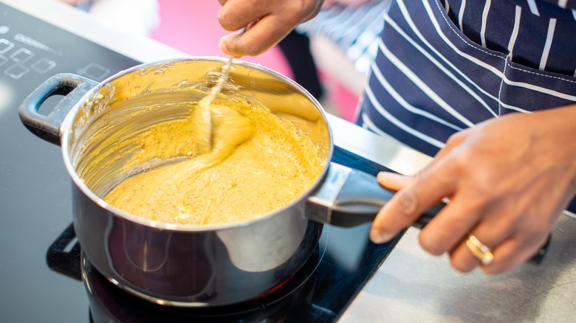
* **the pot rim at (186, 226) camera distance:** 614 mm
* **the pot rim at (186, 226) length:** 200 mm
